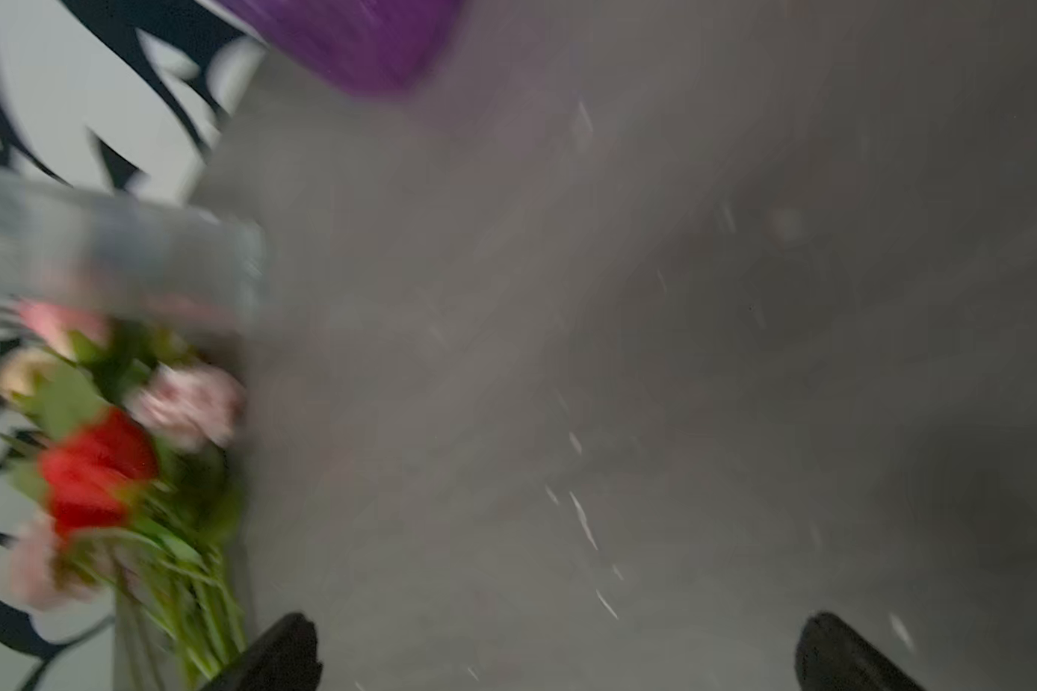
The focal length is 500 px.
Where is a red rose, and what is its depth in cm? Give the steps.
Position in the image: (102, 460)
Endpoints: (70, 435), (125, 522)
Apparent span = √((125 − 70)² + (522 − 435)²) = 103 px
True span ≈ 7.0 cm
Distance = focal length × true span ÷ apparent span = 500 × 7.0 ÷ 103 = 34.0 cm
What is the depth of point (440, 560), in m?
0.24
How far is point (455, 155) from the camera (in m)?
0.27
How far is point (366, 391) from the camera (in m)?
0.30
